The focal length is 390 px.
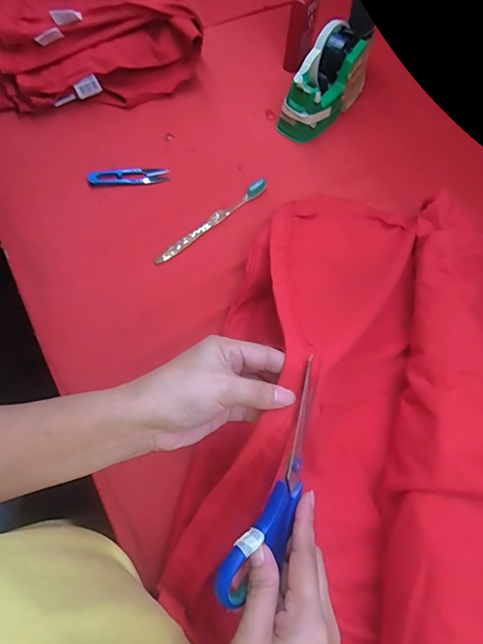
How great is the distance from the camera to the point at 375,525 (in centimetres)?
36.4

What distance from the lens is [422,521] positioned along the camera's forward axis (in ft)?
1.064

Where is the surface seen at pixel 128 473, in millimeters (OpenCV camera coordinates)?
(-115, 154, 395)

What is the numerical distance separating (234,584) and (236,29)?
0.756 metres

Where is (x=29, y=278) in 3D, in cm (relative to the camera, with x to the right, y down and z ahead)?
(-25.1, -5.1, 46.0)

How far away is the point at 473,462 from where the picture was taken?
0.323 m

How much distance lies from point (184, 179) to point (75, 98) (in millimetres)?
209

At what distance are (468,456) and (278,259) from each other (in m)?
0.251

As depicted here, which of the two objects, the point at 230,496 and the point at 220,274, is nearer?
the point at 230,496

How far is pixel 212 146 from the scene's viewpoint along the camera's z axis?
54.3 centimetres

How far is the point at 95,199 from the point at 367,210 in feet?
1.141

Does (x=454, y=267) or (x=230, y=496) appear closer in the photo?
(x=230, y=496)

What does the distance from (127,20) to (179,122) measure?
13.7 cm

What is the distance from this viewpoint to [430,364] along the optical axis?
376 millimetres

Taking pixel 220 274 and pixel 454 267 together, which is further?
pixel 220 274

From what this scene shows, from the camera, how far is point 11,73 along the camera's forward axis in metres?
0.519

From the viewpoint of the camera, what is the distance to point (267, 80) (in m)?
0.594

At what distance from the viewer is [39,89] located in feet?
1.720

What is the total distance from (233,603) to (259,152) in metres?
0.518

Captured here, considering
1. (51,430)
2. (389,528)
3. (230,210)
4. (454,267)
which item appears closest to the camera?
(51,430)

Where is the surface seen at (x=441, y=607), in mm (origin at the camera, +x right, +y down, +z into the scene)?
(150, 214, 291)

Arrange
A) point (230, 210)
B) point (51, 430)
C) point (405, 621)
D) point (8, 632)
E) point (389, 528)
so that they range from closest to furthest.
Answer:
point (8, 632), point (51, 430), point (405, 621), point (389, 528), point (230, 210)

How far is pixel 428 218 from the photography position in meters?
0.450
